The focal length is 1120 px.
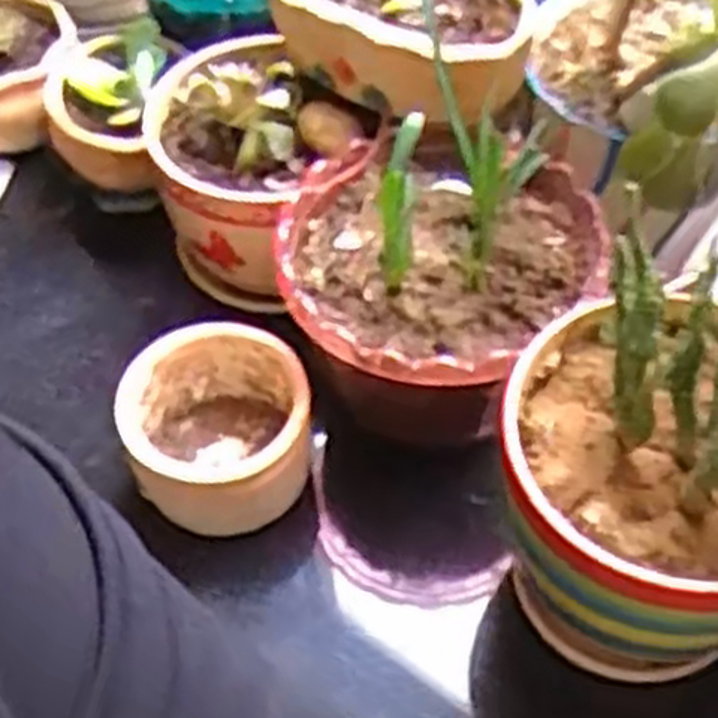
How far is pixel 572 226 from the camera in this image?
20.75 inches

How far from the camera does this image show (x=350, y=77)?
0.56 m

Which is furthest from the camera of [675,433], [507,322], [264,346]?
[264,346]

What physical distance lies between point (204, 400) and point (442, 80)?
202mm

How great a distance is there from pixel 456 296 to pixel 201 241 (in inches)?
6.21

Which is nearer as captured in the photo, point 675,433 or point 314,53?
point 675,433

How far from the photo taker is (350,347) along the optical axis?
18.85 inches

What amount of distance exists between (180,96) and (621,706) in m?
0.38

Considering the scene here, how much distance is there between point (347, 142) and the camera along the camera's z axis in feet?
1.83

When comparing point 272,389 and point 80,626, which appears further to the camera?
point 272,389

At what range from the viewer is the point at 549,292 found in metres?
0.50

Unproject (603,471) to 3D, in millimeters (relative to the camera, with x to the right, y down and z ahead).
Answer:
(98, 45, 446)

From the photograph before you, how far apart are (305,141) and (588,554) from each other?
0.27 metres

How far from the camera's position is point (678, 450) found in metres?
0.45

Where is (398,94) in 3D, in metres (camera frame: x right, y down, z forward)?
(0.019, -0.128, 0.547)

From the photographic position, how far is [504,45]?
52.6 cm

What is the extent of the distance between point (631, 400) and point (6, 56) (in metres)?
0.45

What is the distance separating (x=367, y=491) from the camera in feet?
2.29

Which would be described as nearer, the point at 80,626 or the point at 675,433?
the point at 80,626

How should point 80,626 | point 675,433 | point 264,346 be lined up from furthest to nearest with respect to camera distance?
point 264,346 → point 675,433 → point 80,626

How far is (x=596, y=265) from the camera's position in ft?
1.64

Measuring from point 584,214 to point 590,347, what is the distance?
0.09 metres

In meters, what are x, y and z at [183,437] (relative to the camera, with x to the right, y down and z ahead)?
(-0.091, 0.041, 0.582)
